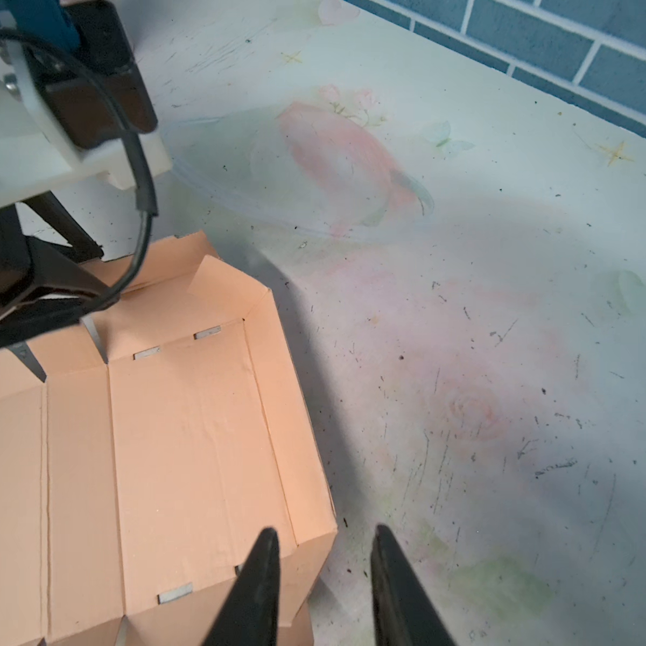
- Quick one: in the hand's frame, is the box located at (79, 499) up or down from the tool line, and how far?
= 10.2 cm down
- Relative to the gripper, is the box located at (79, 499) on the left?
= Yes
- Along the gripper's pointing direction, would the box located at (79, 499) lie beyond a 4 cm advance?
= Yes
